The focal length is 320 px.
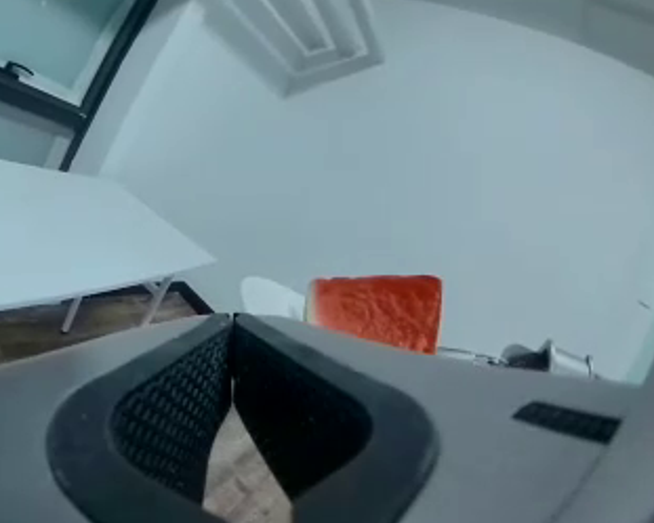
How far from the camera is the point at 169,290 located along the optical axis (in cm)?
201.7

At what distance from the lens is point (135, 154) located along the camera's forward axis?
1173 millimetres

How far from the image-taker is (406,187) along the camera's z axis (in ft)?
5.34

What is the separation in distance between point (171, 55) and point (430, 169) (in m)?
1.34

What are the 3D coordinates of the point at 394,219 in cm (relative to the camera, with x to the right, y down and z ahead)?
(33.9, -20.0, 164.9)

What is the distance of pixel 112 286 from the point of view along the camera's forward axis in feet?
1.85

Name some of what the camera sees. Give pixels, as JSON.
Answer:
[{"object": "watermelon", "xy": [375, 311]}]

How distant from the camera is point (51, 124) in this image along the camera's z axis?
954mm

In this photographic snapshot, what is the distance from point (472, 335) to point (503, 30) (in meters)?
1.57

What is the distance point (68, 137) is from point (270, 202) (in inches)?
45.92

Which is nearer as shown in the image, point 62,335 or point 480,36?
point 62,335

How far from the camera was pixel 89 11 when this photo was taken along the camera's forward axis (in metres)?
0.77

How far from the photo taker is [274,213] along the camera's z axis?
5.997ft

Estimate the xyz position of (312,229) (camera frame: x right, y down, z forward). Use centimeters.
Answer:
(-7.6, -16.8, 176.6)

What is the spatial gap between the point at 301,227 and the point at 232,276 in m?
0.53

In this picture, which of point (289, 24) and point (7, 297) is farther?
point (289, 24)

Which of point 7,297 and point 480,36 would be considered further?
point 480,36

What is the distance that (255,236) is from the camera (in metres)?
1.86
